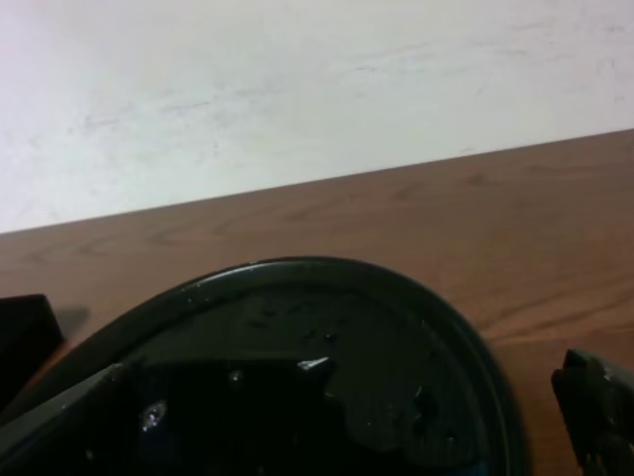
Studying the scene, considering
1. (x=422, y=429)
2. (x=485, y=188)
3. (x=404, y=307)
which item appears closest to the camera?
(x=422, y=429)

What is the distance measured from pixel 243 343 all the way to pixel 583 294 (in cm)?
27.1

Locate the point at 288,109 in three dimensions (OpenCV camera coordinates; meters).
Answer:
(-0.037, -0.170, 0.568)

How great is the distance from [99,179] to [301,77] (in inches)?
13.66

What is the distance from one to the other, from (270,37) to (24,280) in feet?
1.42

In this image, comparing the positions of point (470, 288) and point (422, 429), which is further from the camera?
point (470, 288)

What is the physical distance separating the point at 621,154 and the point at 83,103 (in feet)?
2.27

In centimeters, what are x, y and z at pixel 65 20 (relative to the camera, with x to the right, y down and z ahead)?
(-31.3, -27.1, 54.2)

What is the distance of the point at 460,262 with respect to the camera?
0.39 m

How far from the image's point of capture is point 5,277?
579 mm

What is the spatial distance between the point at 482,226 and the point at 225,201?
0.36m

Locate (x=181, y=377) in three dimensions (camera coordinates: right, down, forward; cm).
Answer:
(-10.5, 10.8, 33.8)

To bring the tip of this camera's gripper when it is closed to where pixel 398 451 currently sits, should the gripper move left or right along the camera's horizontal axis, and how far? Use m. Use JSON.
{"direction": "right", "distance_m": 0.044}

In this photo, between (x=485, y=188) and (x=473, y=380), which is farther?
(x=485, y=188)

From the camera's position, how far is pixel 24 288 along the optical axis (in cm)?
53.7

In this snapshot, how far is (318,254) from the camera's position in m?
0.45

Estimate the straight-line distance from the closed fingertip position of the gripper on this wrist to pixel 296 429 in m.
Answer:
0.20

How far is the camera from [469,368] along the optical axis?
0.27 metres

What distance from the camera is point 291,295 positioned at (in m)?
0.39

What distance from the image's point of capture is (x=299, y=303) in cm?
38.2

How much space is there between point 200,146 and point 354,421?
0.46 meters

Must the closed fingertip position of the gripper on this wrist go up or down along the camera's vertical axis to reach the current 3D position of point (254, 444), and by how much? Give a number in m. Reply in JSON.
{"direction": "down", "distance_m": 0.096}

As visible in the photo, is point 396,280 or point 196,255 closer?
point 396,280

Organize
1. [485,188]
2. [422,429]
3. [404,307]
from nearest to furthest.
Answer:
[422,429]
[404,307]
[485,188]

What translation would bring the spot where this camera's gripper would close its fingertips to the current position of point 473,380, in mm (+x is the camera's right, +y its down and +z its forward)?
(93, 54, 167)

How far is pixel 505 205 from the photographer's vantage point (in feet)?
1.48

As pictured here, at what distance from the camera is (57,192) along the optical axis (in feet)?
2.23
